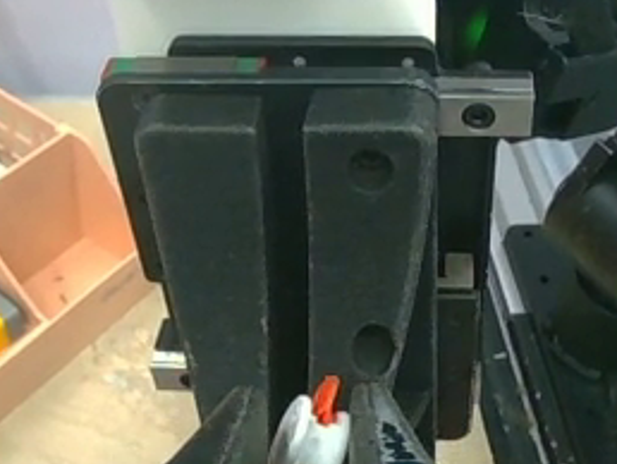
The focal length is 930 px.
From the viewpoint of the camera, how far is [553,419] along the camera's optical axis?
1.725ft

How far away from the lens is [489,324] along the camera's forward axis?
1.901 ft

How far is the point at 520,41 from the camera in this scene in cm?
25.9

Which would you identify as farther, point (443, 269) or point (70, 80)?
point (70, 80)

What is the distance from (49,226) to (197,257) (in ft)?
1.37

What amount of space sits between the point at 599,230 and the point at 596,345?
0.09 metres

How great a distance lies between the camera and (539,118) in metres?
0.27

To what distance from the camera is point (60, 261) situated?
1.901 ft

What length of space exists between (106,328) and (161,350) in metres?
0.33

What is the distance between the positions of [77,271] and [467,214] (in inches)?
16.52

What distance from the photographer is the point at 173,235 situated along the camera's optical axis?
0.17 metres

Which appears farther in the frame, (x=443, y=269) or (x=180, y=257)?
(x=443, y=269)

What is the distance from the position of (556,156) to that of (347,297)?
561mm

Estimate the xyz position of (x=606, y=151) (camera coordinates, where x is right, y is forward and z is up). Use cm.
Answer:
(15.2, 46.9, 4.1)

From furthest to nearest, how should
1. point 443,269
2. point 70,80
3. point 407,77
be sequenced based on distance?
point 70,80 > point 443,269 > point 407,77

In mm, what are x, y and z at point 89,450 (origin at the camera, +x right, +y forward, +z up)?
(-115, 497, -116)

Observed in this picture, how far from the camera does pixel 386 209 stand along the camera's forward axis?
15.7 centimetres

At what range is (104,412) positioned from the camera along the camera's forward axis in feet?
1.68

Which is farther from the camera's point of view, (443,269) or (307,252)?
(443,269)

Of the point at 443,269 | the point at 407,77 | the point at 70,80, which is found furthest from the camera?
the point at 70,80

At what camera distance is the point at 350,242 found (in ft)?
0.52

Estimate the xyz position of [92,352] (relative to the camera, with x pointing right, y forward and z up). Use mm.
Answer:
(-124, 541, -70)

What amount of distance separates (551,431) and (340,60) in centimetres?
40.3
